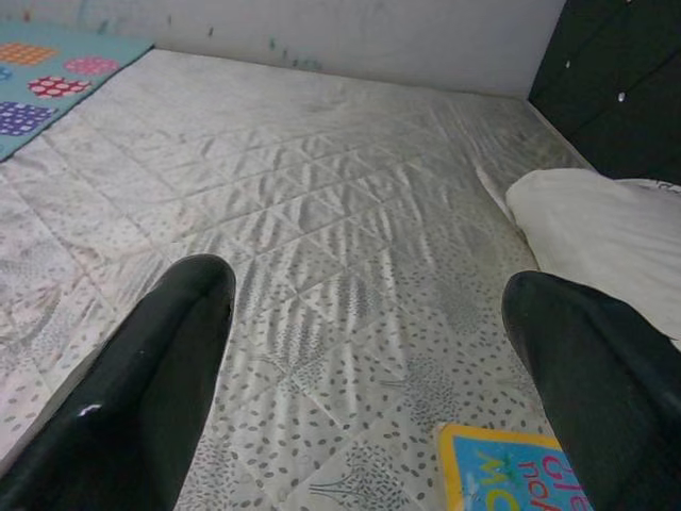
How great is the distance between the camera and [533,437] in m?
0.474

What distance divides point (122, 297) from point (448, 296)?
44.4cm

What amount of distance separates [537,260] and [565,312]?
2.335 ft

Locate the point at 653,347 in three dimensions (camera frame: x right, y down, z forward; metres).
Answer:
(0.048, 0.014, 0.066)

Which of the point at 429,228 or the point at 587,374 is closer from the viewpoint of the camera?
the point at 587,374

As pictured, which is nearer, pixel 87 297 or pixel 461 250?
pixel 87 297

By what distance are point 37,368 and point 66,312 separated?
0.081 metres

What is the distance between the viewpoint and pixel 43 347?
479mm

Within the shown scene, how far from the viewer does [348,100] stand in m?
1.196

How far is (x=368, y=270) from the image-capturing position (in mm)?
655

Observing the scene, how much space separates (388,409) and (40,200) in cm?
62.0

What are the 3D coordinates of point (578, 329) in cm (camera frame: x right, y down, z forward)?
(4.1, 1.3, 7.6)

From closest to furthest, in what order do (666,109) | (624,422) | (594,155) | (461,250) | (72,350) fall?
(624,422) < (72,350) < (461,250) < (666,109) < (594,155)

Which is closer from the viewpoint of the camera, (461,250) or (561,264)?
(561,264)

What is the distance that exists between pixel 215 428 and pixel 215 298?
39.5 cm

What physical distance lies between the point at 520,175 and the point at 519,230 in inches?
10.24

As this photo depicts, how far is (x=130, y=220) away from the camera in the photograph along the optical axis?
0.667 meters

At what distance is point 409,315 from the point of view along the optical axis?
1.946ft

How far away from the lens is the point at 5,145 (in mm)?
783

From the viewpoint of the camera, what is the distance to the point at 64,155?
2.572ft

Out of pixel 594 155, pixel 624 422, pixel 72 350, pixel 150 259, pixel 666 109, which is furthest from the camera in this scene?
pixel 594 155

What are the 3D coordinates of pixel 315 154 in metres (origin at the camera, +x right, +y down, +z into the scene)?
(-0.061, -0.210, 0.917)

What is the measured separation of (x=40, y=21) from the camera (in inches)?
50.19
